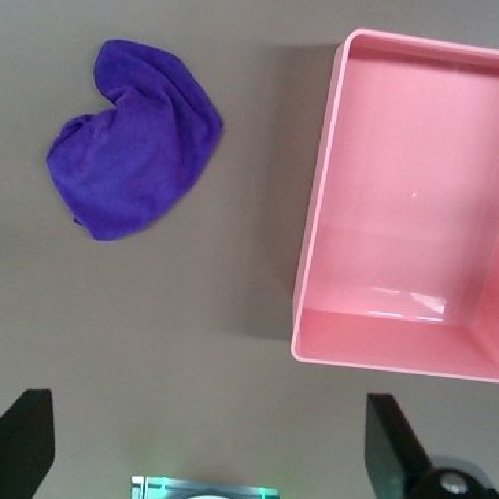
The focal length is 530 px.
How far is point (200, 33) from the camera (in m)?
0.541
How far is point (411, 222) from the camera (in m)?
0.594
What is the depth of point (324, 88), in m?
0.555
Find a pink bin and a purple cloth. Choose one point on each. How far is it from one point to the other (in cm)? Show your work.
Pink bin: pixel (458, 147), depth ≈ 57.2 cm
Purple cloth: pixel (124, 163), depth ≈ 54.5 cm
Difference in the image plane ≈ 35.5 cm
Depth difference = 57.2 - 54.5 = 2.7 cm
Distance = √(difference in the image plane² + depth difference²) = √(35.5² + 2.7²) = 35.6 cm
